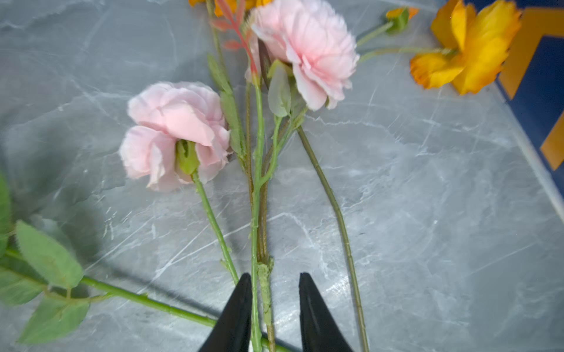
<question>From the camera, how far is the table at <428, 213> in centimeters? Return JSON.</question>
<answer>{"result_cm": 16.4}</answer>
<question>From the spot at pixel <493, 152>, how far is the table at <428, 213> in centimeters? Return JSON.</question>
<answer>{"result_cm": 7.6}</answer>
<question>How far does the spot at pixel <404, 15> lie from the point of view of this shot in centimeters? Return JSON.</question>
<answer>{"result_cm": 16.5}</answer>
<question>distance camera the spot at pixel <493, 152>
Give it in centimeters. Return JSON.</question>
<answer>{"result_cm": 16.8}</answer>
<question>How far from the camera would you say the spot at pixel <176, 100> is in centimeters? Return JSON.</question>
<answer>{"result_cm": 12.1}</answer>
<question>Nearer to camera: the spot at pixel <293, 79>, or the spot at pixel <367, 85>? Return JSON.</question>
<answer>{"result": "spot at pixel <293, 79>"}</answer>
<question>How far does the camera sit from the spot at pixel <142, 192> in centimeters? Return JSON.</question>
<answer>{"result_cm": 16.3}</answer>
